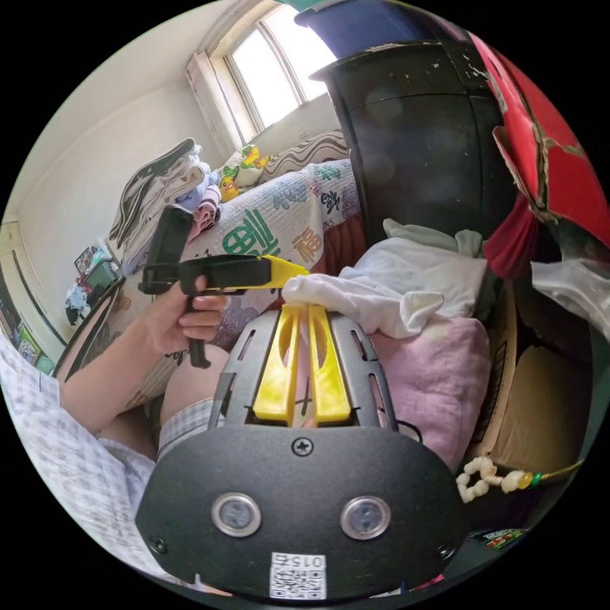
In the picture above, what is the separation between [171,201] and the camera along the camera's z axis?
312 mm

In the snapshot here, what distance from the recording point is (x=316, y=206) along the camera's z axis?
610 mm

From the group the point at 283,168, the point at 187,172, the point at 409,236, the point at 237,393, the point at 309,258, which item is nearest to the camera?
the point at 237,393

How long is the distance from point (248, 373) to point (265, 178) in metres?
1.73

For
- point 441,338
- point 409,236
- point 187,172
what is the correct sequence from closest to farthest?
point 441,338, point 187,172, point 409,236

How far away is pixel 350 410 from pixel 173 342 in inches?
8.40

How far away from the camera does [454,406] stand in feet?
0.49

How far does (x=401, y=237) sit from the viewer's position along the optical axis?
47.9cm

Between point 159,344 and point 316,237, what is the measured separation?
0.60 m

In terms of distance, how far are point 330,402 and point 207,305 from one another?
16.7cm

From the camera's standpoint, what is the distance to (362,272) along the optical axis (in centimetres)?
51.2

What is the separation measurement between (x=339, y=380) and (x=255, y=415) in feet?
0.12

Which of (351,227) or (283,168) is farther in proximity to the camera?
(283,168)

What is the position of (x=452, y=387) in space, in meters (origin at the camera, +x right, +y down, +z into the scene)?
(0.178, 0.094, 0.161)

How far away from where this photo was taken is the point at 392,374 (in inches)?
7.76

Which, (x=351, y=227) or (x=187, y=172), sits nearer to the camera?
(x=187, y=172)

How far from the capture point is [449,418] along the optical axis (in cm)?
14.2

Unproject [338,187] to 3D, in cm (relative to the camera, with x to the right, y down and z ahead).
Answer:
(13.7, -51.9, 65.3)

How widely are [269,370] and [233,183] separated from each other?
169.7 cm

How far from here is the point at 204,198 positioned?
396 mm

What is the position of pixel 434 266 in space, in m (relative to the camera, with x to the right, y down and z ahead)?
(0.329, -0.111, 0.383)

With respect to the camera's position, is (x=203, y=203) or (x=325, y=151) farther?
(x=325, y=151)

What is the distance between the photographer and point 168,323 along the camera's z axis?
166 millimetres
